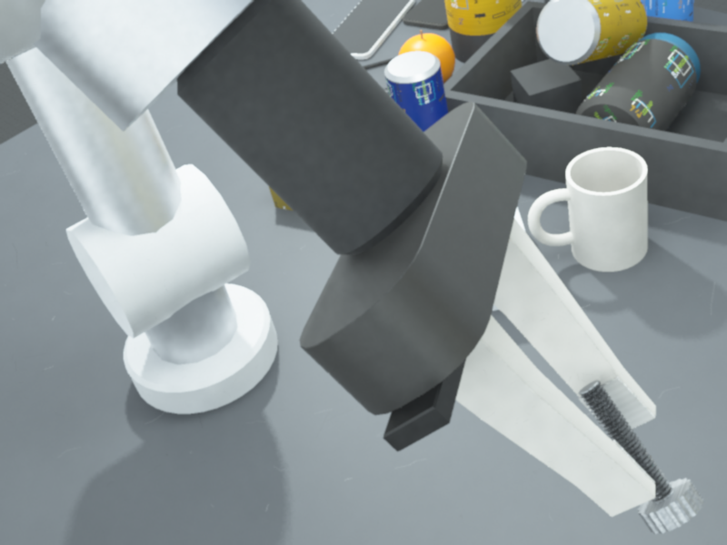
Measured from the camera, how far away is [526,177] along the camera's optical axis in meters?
0.98

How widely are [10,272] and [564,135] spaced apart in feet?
1.92

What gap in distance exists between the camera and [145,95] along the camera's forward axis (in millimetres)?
234

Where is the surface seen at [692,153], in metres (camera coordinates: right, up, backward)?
(0.285, 0.103, -0.849)

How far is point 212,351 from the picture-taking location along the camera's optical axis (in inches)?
32.32

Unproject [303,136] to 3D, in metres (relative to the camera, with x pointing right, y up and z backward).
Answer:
(-0.015, 0.035, -0.250)

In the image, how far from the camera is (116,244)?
73.5cm

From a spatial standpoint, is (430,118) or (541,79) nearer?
(430,118)

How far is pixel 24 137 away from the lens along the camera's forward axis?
1244 mm

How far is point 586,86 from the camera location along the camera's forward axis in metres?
1.07

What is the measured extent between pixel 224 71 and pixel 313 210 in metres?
0.04

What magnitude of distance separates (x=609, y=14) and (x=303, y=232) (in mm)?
362

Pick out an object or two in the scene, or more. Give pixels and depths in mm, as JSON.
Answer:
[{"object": "can", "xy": [590, 29], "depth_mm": 918}, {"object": "mug", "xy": [601, 216], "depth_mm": 818}]

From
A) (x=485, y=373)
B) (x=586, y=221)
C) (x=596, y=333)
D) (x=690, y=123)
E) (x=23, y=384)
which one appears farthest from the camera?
(x=690, y=123)

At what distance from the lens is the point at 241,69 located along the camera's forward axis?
0.802 ft

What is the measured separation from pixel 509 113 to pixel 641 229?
0.606ft

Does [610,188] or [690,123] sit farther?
[690,123]

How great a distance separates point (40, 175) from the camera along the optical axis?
1.17m
